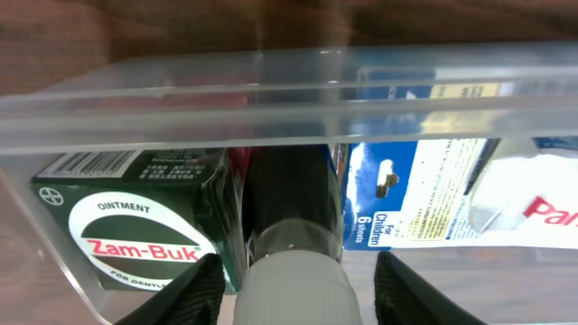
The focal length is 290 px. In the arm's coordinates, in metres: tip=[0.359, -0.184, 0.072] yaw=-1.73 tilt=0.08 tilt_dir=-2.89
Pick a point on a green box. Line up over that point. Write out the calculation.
Green box: at (135, 236)
Going straight down, the gripper lands at: (285, 151)
Error right in the image ~ -0.053 m
Error up in the image ~ 0.004 m
Image right, in the arm's axes = (cos(yaw), sin(yaw)) = (cos(-1.73), sin(-1.73)) = (-0.159, -0.987)
Image up, in the arm's axes = (-sin(yaw), cos(yaw)) = (0.987, -0.159)
Move = error right * image right + error up * image up = -0.053 * (-0.159, -0.987) + 0.004 * (0.987, -0.159) = (0.012, 0.052) m
Goal = tip + move = (0.359, -0.184) + (0.012, 0.052) = (0.371, -0.132) m
Distance to move = sqrt(0.012**2 + 0.052**2) = 0.053 m
Lined up before moving (within 0.02 m)? 0.053 >= 0.02, so no
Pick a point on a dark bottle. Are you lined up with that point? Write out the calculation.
Dark bottle: at (289, 203)
Going straight down, the gripper lands at: (285, 151)
Error right in the image ~ 0.000 m
Error up in the image ~ 0.023 m, ignoring height (the point only appears below the landing spot because of the viewpoint)
Image right, in the arm's axes = (cos(yaw), sin(yaw)) = (cos(-1.73), sin(-1.73)) = (-0.159, -0.987)
Image up, in the arm's axes = (-sin(yaw), cos(yaw)) = (0.987, -0.159)
Move = error right * image right + error up * image up = 0.000 * (-0.159, -0.987) + 0.023 * (0.987, -0.159) = (0.023, -0.004) m
Goal = tip + move = (0.359, -0.184) + (0.023, -0.004) = (0.382, -0.188) m
Distance to move = sqrt(0.023**2 + (-0.004)**2) = 0.023 m
Lined up (within 0.02 m)? 0.023 >= 0.02, so no
